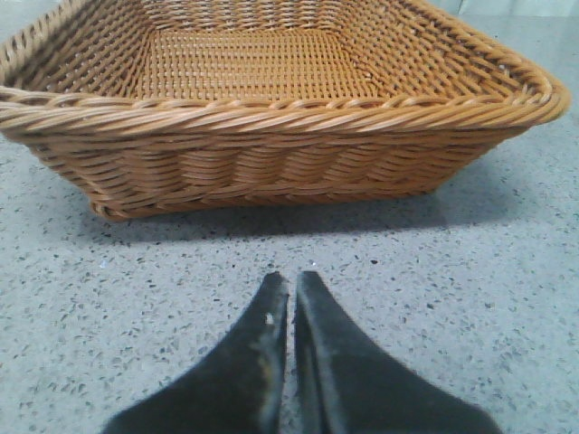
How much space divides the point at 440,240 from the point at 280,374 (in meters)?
0.152

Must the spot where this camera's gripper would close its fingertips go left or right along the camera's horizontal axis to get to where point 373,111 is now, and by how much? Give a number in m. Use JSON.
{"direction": "right", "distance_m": 0.029}

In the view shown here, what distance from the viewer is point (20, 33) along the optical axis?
0.670ft

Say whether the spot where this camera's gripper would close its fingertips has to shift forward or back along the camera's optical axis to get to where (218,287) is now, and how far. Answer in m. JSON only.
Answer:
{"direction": "forward", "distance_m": 0.058}

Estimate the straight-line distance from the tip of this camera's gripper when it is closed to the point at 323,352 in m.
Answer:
0.044

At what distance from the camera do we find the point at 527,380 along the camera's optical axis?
0.487ft

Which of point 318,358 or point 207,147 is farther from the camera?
point 207,147

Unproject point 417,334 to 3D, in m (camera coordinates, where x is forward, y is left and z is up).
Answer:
(0.161, -0.046, -0.049)

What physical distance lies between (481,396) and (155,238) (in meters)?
0.138

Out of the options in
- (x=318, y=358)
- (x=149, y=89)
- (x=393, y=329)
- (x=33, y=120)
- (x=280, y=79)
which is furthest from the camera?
(x=280, y=79)

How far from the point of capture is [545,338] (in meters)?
0.162

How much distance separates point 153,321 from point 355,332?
0.328 ft

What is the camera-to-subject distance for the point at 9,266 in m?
0.177

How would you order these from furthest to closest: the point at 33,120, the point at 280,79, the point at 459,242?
the point at 280,79, the point at 459,242, the point at 33,120

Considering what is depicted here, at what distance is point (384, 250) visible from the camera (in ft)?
0.643

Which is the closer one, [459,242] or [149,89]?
[459,242]

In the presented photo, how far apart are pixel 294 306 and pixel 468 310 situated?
97mm

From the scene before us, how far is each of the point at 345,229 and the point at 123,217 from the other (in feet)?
0.332

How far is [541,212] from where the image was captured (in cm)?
22.6

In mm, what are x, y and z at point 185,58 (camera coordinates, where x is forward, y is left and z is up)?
(351, 82, 110)

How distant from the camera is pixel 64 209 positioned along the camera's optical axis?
8.17 inches

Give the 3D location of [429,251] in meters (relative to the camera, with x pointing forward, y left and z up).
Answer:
(0.197, -0.061, -0.023)

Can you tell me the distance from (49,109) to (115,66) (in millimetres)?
158

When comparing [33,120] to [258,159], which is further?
[258,159]

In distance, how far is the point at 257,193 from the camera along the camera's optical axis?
0.200m

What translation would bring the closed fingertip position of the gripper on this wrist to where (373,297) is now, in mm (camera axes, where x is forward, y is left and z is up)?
(58, -33, -5)

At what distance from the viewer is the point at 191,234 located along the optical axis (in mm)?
198
